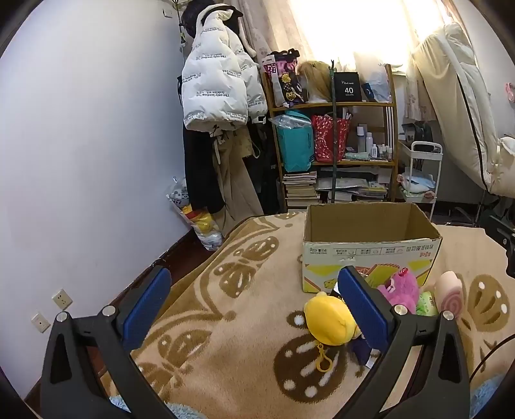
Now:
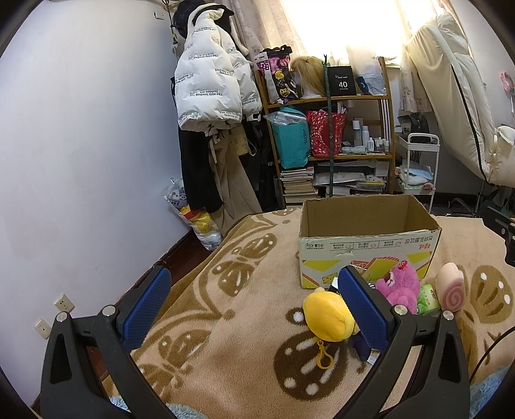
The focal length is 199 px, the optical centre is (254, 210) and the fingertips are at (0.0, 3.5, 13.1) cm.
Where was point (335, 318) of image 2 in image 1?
[337, 321]
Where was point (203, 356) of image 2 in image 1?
[203, 357]
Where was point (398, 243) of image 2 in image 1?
[399, 251]
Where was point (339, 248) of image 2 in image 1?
[342, 254]
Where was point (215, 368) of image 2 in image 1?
[215, 369]
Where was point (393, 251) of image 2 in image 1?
[394, 258]
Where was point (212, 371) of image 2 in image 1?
[212, 372]
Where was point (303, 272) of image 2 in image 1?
[305, 276]
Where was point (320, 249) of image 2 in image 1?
[323, 254]
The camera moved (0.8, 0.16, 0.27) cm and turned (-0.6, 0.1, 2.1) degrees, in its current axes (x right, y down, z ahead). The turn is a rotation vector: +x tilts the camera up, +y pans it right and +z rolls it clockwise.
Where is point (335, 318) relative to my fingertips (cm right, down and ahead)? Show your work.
Match in image 1: (337, 321)
Lens distortion: too large to triangulate
Depth ≈ 20.1 cm
Right of the camera ≈ 9.8 cm
Down from the camera ≈ 13.1 cm
From the fingertips = (right, down, depth) - fingertips = (9.8, 13.1, 20.1) - (0.0, 3.5, 13.1) = (9.8, 9.6, 7.0) cm
If I closed now, would that point be between the fingertips? no
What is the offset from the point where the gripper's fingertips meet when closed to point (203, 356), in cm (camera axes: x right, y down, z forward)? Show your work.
Match in image 1: (203, 357)
Lens distortion: too large to triangulate
Depth ≈ 24.2 cm
Right of the camera ≈ -8.1 cm
Down from the camera ≈ 22.9 cm
From the fingertips = (right, down, depth) - fingertips = (-8.1, 22.9, 24.2) - (0.0, 3.5, 13.1) = (-8.1, 19.4, 11.1) cm
If I closed now, would that point be between the fingertips? no
